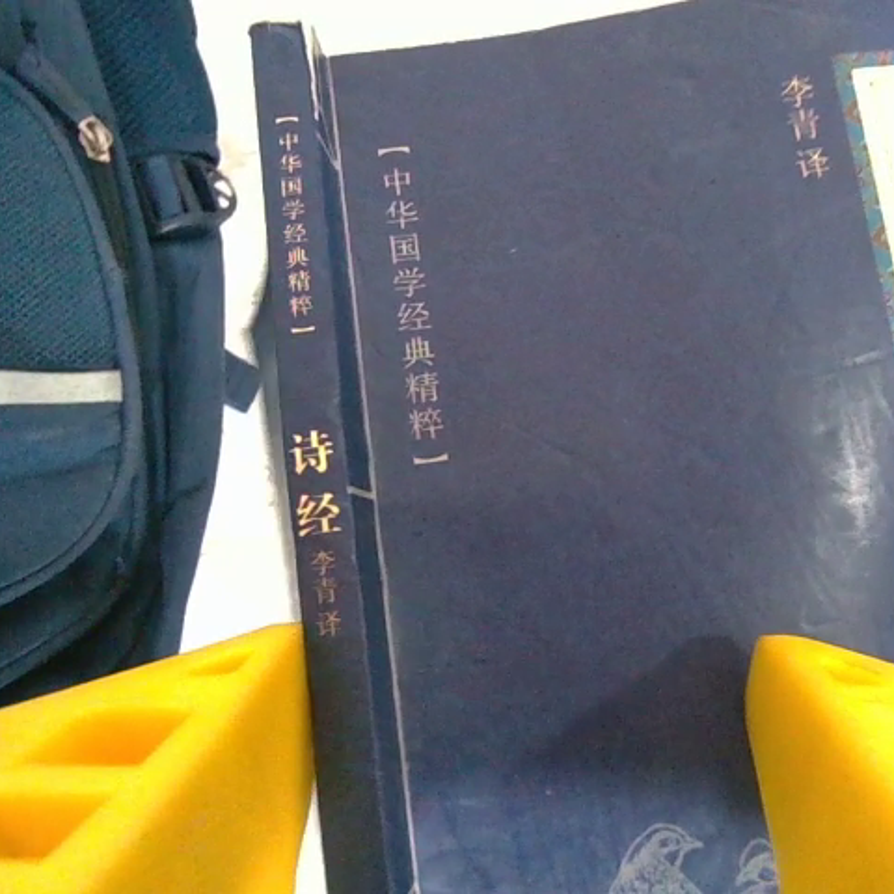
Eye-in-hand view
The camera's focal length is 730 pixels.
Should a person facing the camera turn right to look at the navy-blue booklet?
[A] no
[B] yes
[A] no
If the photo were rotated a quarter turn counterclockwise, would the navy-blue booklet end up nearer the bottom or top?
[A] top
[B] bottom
[A] top
